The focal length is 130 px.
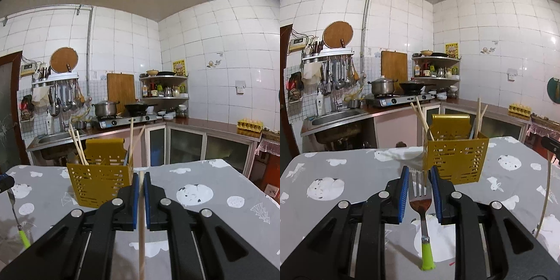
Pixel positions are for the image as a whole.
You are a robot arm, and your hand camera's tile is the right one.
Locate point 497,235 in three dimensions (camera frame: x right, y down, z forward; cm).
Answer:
(3.8, 4.7, 4.4)

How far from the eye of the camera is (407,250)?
0.169m

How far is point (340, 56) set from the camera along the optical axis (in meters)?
1.015

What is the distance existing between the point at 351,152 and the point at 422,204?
42.4cm

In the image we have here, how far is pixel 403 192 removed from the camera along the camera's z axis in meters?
0.086

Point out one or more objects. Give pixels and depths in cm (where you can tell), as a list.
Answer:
- sink (333, 117): 96.5 cm
- corner shelf (436, 69): 188.5 cm
- table (344, 170): 35.7 cm
- fork (420, 194)
- yellow perforated utensil holder (453, 160): 29.8 cm
- chopstick (545, 198)

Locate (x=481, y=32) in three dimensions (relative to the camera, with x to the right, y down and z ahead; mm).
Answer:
(908, -1588, 1331)

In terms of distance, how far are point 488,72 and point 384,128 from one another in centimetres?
158.9

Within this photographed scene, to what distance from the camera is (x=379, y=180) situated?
13.27 inches

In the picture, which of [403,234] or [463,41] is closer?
[403,234]

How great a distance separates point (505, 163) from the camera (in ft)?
1.307

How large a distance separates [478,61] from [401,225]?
2089mm

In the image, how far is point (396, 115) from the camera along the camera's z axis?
1.253 metres

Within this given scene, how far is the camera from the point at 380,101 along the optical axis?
3.657ft

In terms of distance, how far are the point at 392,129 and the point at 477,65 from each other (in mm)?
1540

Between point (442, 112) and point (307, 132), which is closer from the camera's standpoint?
point (307, 132)

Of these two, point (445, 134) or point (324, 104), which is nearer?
point (445, 134)

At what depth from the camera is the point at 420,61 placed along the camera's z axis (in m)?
1.791
